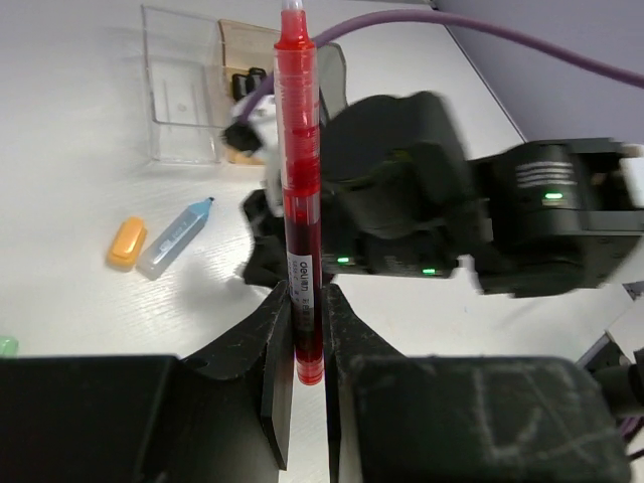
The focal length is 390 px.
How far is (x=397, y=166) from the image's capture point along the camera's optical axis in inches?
6.88

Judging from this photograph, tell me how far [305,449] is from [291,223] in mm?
317

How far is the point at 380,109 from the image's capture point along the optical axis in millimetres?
185

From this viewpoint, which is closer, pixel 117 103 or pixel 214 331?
pixel 214 331

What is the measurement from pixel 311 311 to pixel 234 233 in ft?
1.015

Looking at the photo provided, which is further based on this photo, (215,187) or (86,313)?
(215,187)

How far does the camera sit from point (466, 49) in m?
0.840

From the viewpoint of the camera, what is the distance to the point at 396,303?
464mm

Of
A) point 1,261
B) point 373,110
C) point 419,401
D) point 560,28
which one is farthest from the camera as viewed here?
point 560,28

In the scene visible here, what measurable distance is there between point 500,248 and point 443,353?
296mm

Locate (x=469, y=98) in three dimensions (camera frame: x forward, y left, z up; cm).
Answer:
(72.2, -26.6, 27.5)

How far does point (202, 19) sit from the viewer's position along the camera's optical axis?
52.0 cm

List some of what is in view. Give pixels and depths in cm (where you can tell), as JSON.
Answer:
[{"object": "red pen", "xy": [299, 181], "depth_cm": 9.3}, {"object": "clear box", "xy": [181, 96]}, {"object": "purple cable", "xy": [483, 26]}]

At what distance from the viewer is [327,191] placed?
187mm

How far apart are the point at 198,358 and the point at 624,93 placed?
82.5 cm

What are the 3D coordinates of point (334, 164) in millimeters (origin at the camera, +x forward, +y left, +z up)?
(183, -4, 38)

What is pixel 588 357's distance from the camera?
565mm

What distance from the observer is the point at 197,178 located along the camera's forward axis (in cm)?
42.3
